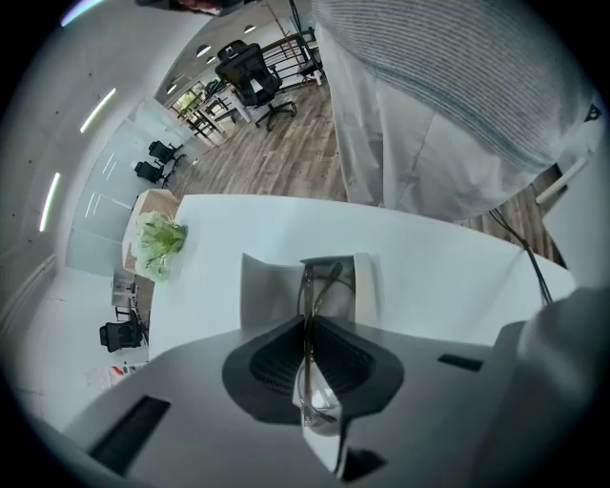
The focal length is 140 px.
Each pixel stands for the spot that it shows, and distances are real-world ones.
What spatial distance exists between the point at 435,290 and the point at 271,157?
172.1 centimetres

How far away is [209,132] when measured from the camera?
2662 millimetres

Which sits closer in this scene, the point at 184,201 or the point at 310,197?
the point at 184,201

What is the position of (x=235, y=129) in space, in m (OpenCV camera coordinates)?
(-1.282, -2.102, 2.041)

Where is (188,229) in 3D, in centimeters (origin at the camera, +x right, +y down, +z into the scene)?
(-26.3, -3.4, 26.6)

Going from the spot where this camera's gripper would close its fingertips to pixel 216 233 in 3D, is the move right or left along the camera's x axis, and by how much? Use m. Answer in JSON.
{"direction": "left", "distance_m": 0.158}

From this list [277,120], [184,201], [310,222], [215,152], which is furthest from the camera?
[215,152]

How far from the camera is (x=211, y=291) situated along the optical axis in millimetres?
192

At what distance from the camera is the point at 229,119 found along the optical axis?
239.1 cm

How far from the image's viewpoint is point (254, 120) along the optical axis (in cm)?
186.7

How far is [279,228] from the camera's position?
173 millimetres

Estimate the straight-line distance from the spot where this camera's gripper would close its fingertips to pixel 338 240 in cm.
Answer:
7.1

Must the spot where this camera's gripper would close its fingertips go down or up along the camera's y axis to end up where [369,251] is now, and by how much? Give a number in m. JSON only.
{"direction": "up", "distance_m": 0.047}

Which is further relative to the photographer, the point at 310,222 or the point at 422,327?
the point at 310,222

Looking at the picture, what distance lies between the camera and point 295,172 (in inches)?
48.25

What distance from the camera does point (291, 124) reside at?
4.839 ft

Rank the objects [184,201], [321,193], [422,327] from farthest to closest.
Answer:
[321,193] > [184,201] > [422,327]

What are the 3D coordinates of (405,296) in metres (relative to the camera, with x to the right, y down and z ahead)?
(0.088, 0.047, 0.109)

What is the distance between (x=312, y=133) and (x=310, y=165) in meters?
0.471

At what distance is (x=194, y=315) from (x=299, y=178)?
4.004ft

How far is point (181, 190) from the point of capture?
2.275 m

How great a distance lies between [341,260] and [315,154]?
1356 mm

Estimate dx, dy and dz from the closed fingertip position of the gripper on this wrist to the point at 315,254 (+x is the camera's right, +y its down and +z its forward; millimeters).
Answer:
(2, -43, 39)

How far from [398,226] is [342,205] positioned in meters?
0.062

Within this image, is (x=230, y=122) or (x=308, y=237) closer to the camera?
(x=308, y=237)

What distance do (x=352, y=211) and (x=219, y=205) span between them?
231mm

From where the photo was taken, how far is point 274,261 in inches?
6.46
